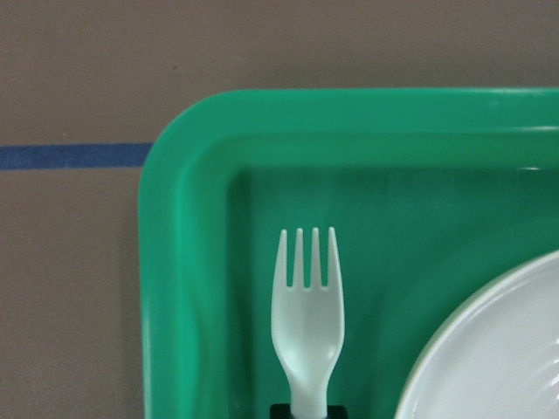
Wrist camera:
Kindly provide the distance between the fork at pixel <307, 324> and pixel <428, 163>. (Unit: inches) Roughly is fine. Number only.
3
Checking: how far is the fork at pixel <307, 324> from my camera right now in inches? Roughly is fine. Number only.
6
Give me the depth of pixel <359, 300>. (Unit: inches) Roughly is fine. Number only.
7
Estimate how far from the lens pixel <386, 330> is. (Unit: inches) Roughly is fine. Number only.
7
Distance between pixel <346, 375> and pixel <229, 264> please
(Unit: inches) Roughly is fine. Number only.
3
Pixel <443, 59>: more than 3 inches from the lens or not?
yes
